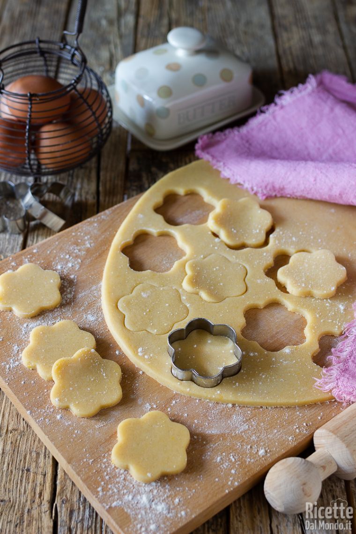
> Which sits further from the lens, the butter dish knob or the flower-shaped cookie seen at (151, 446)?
butter dish knob
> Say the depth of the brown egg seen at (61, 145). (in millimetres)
834
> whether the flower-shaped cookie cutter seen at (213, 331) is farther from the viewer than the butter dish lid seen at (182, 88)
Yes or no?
no
